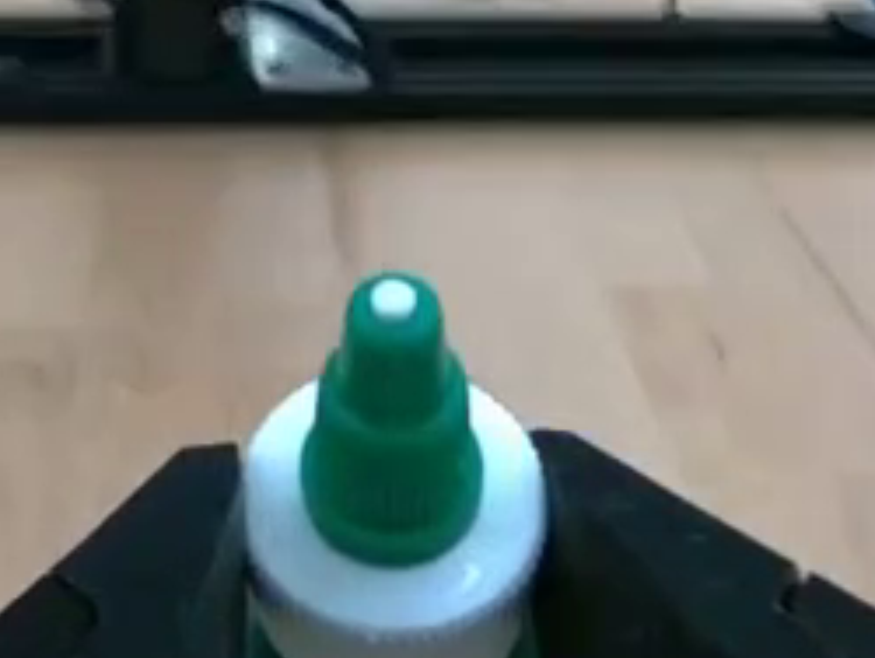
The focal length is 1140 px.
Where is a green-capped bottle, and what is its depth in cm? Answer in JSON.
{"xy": [397, 523], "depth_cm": 8.6}
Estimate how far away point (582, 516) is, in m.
0.087
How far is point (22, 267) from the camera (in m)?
0.415
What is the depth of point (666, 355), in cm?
38.8
